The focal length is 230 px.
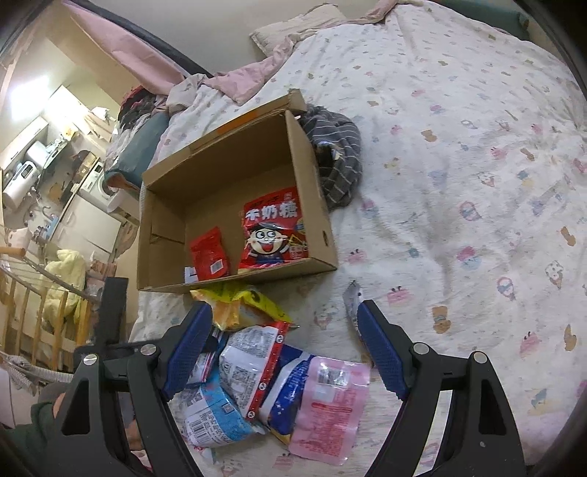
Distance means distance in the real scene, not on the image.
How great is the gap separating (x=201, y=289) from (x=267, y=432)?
0.178m

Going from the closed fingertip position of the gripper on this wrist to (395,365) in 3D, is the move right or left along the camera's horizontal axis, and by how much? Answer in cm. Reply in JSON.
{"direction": "right", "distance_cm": 4.0}

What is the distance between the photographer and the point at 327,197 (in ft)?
0.950

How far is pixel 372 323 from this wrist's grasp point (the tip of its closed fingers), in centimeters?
5.3

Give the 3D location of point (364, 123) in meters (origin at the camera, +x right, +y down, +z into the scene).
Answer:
(0.138, -0.209, 0.334)

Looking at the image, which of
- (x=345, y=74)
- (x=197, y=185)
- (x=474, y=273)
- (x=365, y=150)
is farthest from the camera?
(x=345, y=74)

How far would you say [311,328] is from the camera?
0.236 metres

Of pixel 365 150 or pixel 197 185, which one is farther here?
pixel 197 185

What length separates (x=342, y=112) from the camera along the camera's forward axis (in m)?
0.378

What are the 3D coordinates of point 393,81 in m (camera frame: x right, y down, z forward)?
(0.228, -0.341, 0.343)

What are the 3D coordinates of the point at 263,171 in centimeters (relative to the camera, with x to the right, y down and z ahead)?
(-3.4, -11.7, 35.2)

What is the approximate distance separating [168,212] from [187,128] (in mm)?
412

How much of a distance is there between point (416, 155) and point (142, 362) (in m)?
0.341

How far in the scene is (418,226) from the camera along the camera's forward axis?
226mm

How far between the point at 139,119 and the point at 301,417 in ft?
3.600

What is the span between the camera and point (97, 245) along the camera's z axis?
1919 millimetres

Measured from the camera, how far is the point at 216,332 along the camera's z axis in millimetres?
226

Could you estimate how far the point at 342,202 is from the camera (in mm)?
298

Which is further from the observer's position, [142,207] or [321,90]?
[321,90]

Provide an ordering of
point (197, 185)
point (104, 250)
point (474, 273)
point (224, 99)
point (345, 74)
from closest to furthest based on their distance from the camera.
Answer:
1. point (474, 273)
2. point (197, 185)
3. point (345, 74)
4. point (224, 99)
5. point (104, 250)

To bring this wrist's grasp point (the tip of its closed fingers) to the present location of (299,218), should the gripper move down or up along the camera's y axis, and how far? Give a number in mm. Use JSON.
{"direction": "up", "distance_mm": 68}

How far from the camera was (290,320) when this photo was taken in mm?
252

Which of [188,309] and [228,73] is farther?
[228,73]

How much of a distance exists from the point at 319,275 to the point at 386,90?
0.392m

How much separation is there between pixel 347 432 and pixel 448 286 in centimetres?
16.8

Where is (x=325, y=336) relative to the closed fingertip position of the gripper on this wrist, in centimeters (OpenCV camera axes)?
(4.2, 6.1, 9.4)

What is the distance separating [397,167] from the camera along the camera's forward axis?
26.6 cm
